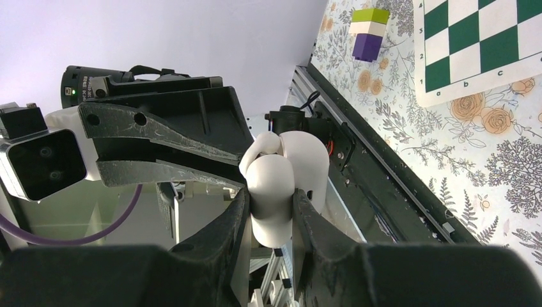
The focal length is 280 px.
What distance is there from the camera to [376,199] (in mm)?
466

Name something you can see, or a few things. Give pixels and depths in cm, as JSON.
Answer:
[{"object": "case", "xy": [276, 169], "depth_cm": 13.2}]

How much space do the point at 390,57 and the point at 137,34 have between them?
607mm

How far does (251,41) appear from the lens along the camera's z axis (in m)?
0.766

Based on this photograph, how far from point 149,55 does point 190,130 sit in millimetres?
671

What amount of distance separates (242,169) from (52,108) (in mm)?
869

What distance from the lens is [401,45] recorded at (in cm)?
42.7

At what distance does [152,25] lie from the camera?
0.690m

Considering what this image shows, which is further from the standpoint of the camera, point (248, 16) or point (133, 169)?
point (248, 16)

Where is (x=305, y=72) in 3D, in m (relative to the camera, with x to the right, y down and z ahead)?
(0.089, -0.238, 0.783)

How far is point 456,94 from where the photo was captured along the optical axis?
1.099 feet

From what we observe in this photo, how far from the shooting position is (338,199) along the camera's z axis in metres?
0.580

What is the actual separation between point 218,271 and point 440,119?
1.252 feet

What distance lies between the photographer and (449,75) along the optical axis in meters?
0.346

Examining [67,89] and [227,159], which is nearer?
[227,159]

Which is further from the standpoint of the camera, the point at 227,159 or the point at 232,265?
the point at 227,159

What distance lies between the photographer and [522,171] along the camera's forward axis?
0.877 ft

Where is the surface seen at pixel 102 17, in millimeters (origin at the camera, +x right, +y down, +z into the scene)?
(-411, -334, 657)
